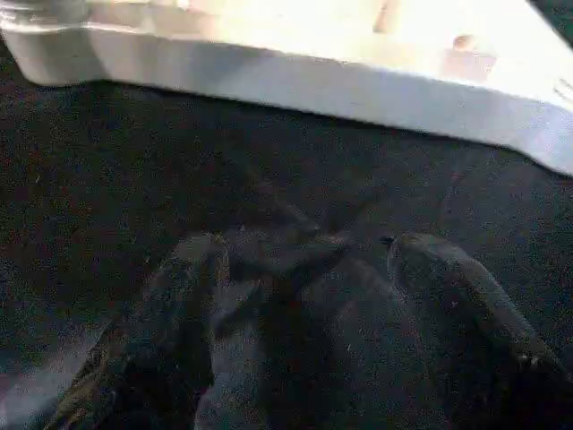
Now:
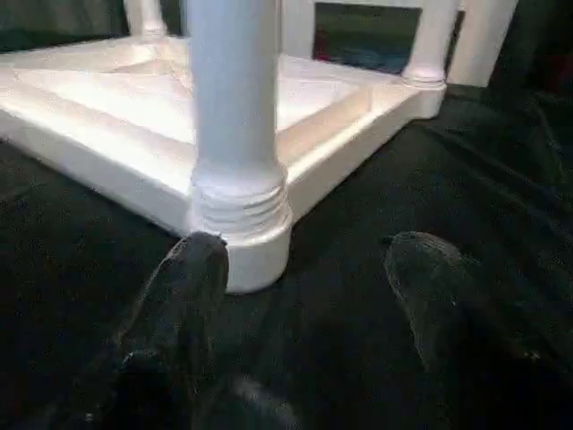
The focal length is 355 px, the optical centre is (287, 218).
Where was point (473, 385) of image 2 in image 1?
on the gripper
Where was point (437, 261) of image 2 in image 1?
on the gripper
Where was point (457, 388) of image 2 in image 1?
on the gripper
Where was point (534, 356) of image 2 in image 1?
on the gripper
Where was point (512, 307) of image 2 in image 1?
on the gripper
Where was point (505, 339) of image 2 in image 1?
on the gripper
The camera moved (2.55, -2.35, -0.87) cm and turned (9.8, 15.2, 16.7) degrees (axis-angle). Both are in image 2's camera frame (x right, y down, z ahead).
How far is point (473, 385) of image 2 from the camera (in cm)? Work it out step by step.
In image 1: it moves with the camera, so can't triangulate
Depth ≈ 7.1 cm
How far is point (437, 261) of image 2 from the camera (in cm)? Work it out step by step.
In image 1: it moves with the camera, so can't triangulate
Depth ≈ 8.4 cm
